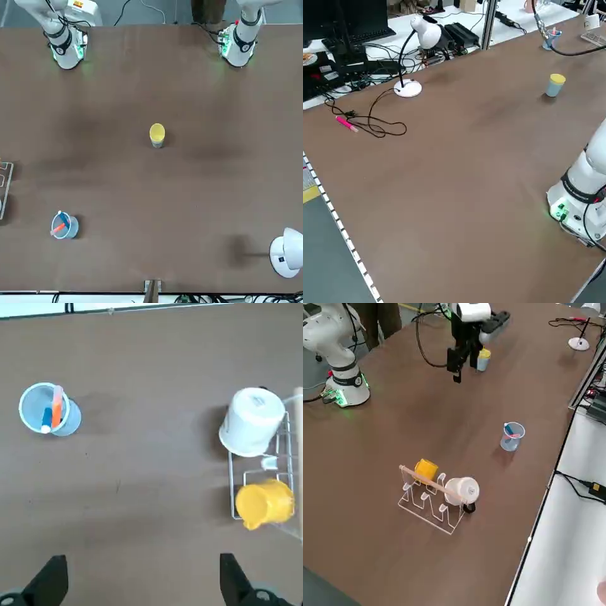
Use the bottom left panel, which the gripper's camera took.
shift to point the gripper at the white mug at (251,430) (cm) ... right by 15.5, up by 7.9
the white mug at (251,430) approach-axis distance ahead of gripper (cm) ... 27.4
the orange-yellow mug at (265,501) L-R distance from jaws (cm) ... right by 17.4
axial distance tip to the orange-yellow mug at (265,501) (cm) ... 25.3
